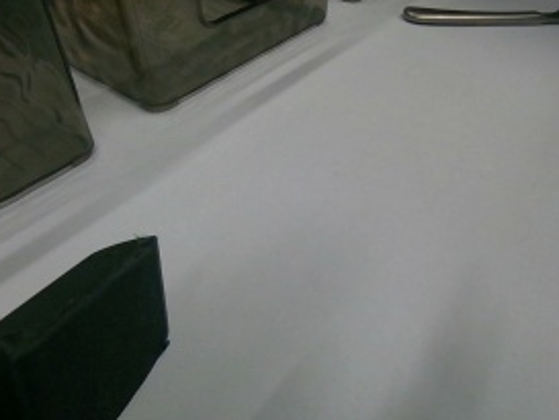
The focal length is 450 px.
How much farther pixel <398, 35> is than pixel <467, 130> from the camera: 3 in.
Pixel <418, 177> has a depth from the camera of 8 in.
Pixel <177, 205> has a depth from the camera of 7 in.
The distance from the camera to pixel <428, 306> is 6 in.
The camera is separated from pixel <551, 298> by 6 in.
